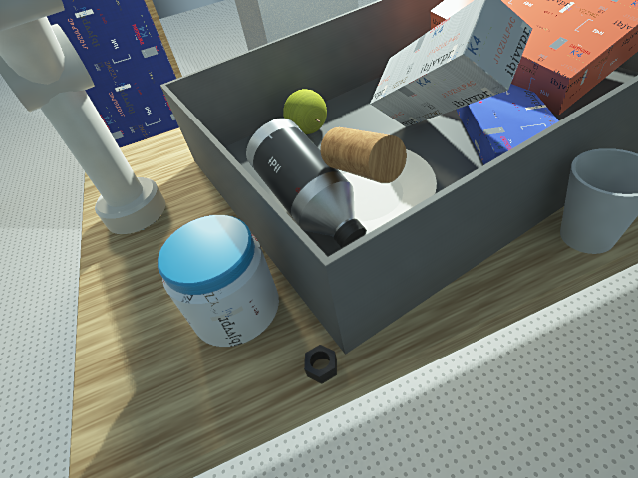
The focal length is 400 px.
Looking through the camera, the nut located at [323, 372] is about 329 millimetres away.
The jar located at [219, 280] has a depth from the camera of 313 millimetres.
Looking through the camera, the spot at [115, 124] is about 1452 millimetres away.
